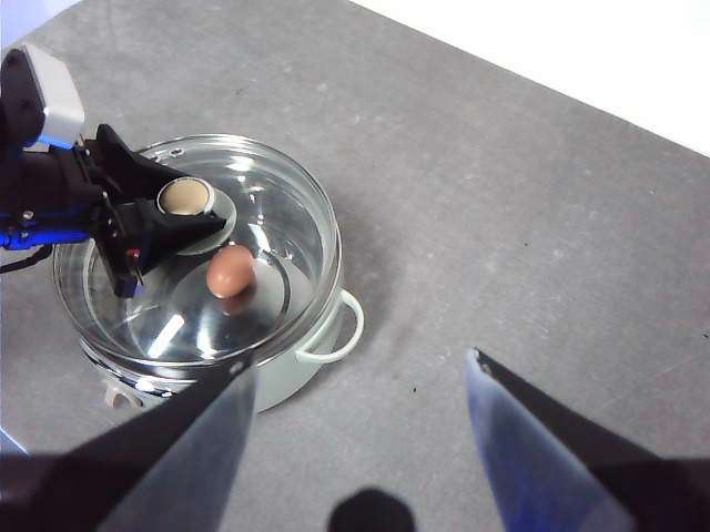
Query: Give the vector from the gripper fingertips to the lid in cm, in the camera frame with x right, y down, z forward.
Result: [-8.7, -8.0, 37.3]
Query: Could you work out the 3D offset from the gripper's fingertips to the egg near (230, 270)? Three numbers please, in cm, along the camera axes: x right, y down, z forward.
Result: [-12.9, -2.0, 35.1]
